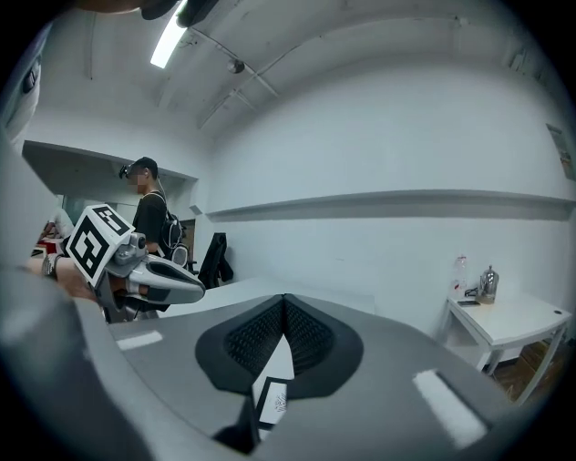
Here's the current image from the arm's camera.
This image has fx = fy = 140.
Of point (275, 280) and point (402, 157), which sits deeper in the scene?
point (275, 280)
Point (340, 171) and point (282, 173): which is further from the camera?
point (282, 173)
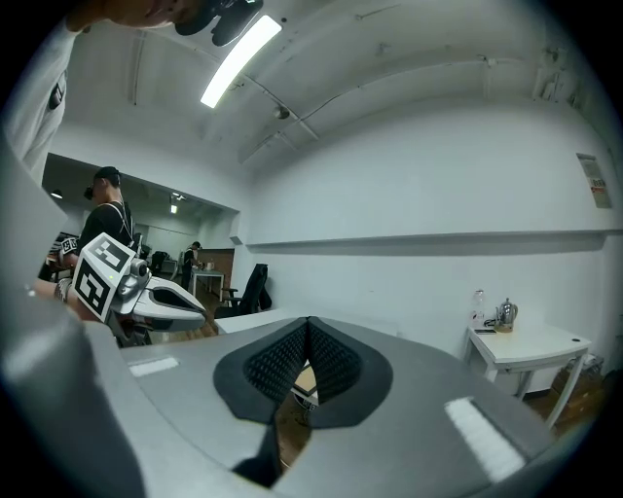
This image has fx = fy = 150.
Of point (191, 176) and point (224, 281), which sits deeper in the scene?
point (224, 281)
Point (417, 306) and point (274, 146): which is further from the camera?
point (274, 146)
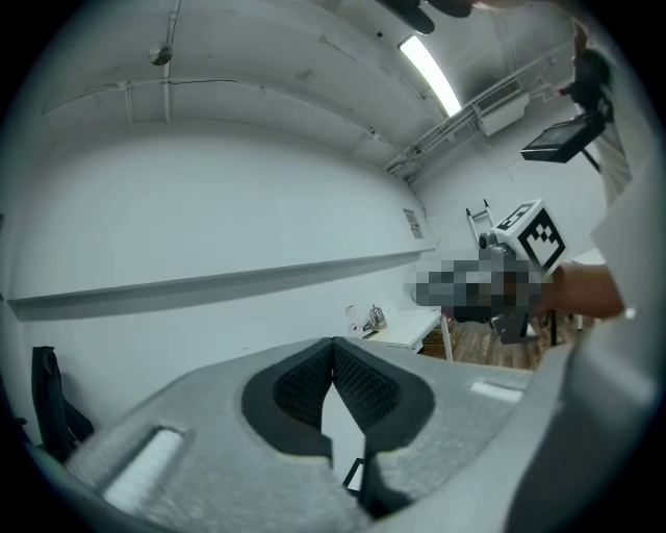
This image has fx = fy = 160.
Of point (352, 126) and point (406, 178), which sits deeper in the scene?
point (406, 178)
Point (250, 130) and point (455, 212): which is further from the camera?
point (455, 212)
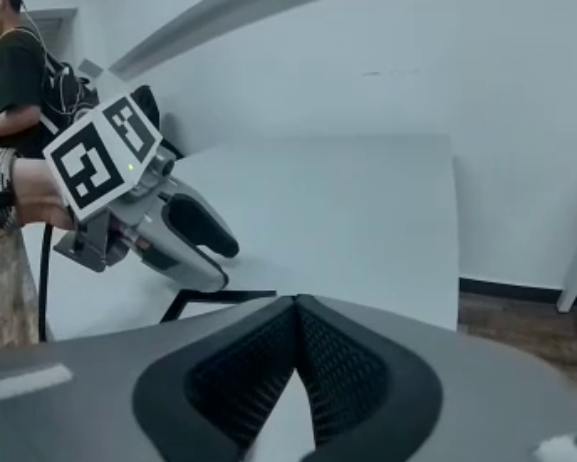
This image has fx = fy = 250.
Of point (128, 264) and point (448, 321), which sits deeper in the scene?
point (128, 264)
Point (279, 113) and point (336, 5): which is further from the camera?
point (279, 113)
